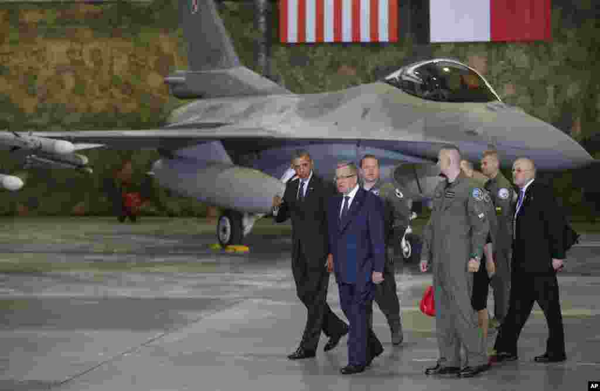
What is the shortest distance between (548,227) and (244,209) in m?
20.7

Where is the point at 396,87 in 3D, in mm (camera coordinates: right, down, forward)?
(1657, -1854, 40094)

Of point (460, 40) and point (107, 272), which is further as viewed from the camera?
point (460, 40)

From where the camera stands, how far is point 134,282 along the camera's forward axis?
1249 inches

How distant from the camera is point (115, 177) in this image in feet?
206

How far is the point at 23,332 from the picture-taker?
22.6 meters

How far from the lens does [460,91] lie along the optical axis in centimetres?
3862

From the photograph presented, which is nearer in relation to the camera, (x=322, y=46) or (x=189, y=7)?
(x=189, y=7)

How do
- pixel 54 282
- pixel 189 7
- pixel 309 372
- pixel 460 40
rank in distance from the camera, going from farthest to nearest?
pixel 460 40
pixel 189 7
pixel 54 282
pixel 309 372

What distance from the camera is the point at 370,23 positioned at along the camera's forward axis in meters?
59.6

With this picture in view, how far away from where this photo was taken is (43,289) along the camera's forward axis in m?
29.9

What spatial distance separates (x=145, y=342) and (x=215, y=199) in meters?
19.6

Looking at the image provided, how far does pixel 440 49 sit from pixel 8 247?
61.6 feet

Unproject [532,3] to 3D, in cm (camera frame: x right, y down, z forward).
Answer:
(582, -480, 5825)

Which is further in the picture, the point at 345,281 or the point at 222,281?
the point at 222,281

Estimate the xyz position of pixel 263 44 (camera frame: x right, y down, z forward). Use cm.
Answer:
(-93, -390, 6016)

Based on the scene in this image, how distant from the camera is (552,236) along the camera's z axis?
19156 mm

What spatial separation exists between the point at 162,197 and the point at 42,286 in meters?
31.7

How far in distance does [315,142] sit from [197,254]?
9.71 ft

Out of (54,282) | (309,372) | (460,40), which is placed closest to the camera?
(309,372)

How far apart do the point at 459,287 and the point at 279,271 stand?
17184 millimetres

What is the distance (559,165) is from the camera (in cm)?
3766

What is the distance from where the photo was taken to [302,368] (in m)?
18.8
